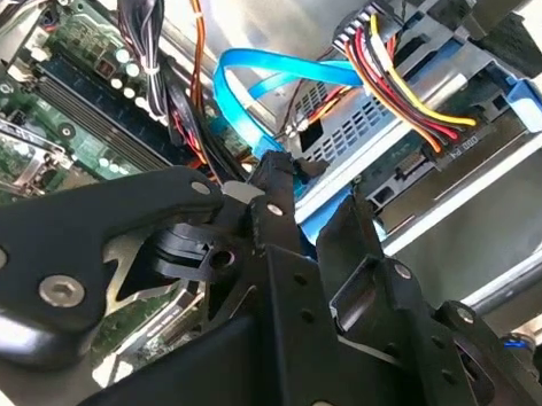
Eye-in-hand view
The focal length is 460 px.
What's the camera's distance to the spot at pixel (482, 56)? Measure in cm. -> 17.0 centimeters
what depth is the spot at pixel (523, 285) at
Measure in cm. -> 19.0 centimeters
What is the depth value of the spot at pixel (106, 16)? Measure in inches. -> 11.0 inches
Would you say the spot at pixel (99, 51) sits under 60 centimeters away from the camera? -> yes
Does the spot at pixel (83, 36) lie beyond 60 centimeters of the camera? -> no
